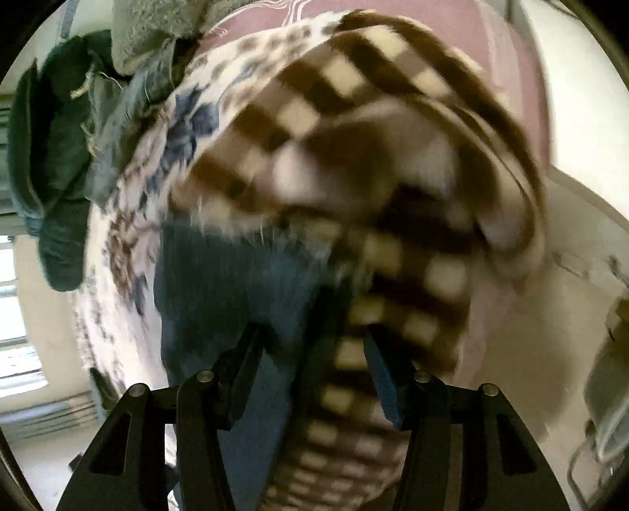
How much farther into the scene does point (215, 383) lie than point (484, 423)?
(a) 4.6 in
(b) 1.7 in
(c) 2.8 in
(d) 1.0 in
Answer:
(d) 1.0 in
Tell me how far into the scene point (480, 427) sits, measured from the camera.
(a) 1.3 in
(b) 1.9 in
Answer:
(b) 1.9 in
What's the camera depth reading for point (468, 407)?
(a) 2.4 in
(b) 3.8 in
Answer:
(a) 2.4 in
Estimate how far point (434, 404) lies from point (172, 399) in the physical scene.
(a) 6.6 in
(b) 3.6 in
(c) 1.9 in
(d) 12.2 in
Answer:
(b) 3.6 in
Range to point (434, 404)?
(a) 1.2 in
(b) 2.4 in
Answer:
(b) 2.4 in
